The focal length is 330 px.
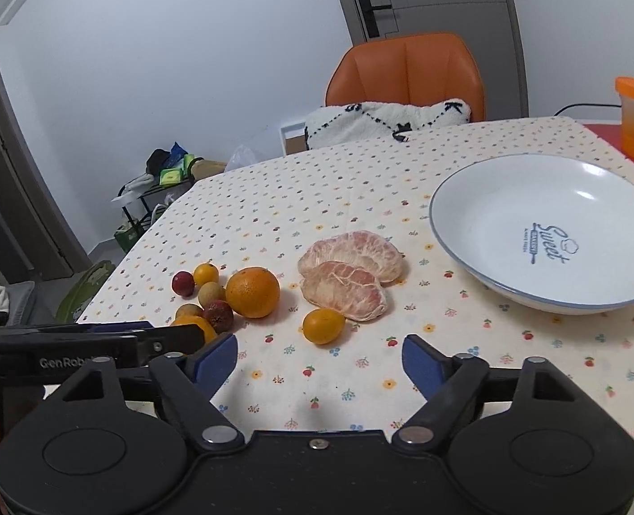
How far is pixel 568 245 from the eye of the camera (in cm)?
21.2

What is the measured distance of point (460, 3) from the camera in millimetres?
1176

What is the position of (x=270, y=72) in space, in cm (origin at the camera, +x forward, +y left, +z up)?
(155.8, 24.6, 96.8)

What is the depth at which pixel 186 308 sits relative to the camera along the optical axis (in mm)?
257

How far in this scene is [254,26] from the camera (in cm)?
140.6

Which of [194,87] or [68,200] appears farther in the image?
[68,200]

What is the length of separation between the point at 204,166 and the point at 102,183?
104.8 cm

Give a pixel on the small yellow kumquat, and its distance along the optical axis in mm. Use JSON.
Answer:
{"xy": [324, 326], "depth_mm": 213}

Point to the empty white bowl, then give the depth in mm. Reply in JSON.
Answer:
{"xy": [466, 235], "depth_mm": 247}

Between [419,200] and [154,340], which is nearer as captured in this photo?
[154,340]

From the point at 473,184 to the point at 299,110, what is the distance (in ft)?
5.218

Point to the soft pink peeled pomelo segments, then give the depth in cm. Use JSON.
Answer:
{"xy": [345, 292], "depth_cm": 23.5}

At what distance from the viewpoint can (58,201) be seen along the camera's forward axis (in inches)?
82.49

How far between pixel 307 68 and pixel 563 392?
1.778 metres

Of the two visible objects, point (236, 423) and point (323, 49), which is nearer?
point (236, 423)

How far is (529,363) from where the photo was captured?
7.9 cm

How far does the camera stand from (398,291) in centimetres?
24.1

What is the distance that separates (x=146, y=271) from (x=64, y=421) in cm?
37.1

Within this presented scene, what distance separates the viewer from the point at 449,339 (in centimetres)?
19.5

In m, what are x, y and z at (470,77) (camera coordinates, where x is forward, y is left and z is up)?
(0.699, -0.389, 0.458)
